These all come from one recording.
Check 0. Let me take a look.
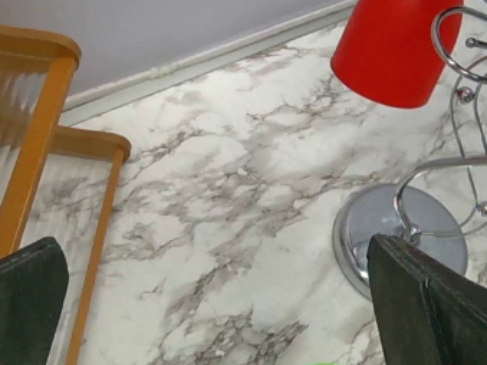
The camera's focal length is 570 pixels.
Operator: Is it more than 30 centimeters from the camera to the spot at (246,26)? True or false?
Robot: True
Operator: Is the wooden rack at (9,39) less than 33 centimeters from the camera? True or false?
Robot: False
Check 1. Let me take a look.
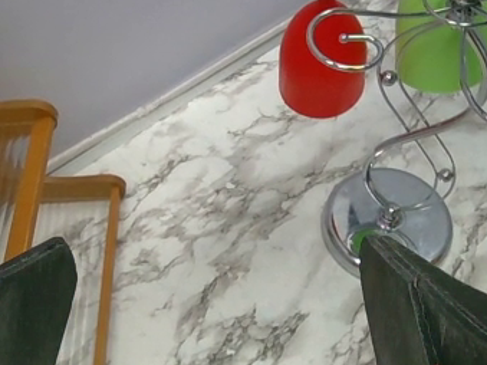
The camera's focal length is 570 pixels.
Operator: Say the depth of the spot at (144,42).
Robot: Approx. 71.2 centimeters
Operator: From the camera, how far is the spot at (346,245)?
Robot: Approx. 62.6 centimeters
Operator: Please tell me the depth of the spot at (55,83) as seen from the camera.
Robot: Approx. 66.3 centimeters
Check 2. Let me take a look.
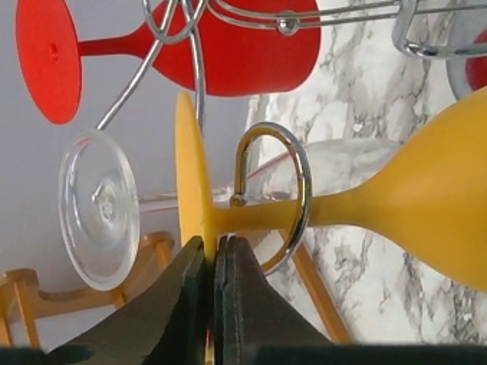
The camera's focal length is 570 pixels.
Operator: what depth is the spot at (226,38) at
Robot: Approx. 33.1 centimeters
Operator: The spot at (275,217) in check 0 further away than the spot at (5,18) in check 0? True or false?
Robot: True
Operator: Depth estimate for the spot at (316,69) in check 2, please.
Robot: Approx. 60.8 centimeters
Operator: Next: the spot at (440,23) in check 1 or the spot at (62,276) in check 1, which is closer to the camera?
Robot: The spot at (62,276) in check 1
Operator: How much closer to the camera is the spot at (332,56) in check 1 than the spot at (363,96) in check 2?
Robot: 9.3 centimeters
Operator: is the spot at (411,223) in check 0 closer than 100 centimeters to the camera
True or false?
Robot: True
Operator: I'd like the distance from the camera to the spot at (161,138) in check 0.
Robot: Approx. 65.1 centimeters
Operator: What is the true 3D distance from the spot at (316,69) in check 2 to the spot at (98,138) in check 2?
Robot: Approx. 40.7 centimeters
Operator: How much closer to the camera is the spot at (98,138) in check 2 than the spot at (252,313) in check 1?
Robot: 36.5 centimeters
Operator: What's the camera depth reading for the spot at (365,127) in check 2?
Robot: Approx. 55.9 centimeters
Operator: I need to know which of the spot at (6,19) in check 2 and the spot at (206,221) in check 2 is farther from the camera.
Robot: The spot at (6,19) in check 2
